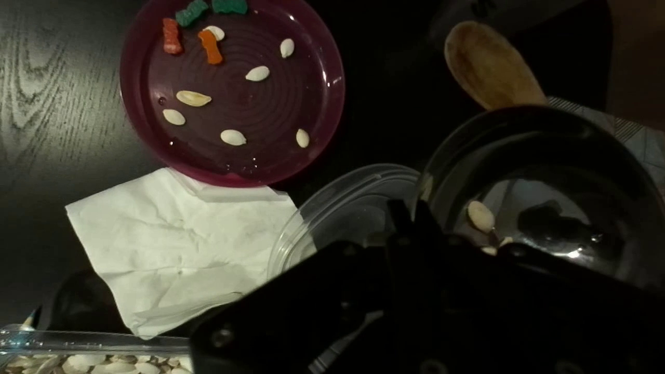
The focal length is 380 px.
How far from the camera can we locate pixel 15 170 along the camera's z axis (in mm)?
302

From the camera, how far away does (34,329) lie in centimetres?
29.8

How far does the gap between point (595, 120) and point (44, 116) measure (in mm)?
539

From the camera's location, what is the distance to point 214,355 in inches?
3.15

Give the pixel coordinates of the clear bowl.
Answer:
[333,202]

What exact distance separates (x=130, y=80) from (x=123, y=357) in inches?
8.73

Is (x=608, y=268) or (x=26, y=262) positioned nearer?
(x=608, y=268)

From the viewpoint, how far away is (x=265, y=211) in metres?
0.340

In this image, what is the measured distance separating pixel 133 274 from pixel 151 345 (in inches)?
2.31

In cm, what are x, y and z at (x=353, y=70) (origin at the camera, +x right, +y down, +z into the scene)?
(1.8, -11.5, 37.1)

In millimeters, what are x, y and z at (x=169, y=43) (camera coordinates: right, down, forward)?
(-142, -124, 326)

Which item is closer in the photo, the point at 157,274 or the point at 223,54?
the point at 157,274

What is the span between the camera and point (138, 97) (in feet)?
1.049

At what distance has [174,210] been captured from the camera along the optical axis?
0.324 metres

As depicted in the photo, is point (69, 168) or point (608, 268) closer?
point (608, 268)

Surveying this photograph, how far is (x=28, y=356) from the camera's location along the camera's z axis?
27.5cm

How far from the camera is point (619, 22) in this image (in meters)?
0.446

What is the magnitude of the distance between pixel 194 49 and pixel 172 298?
0.707 ft
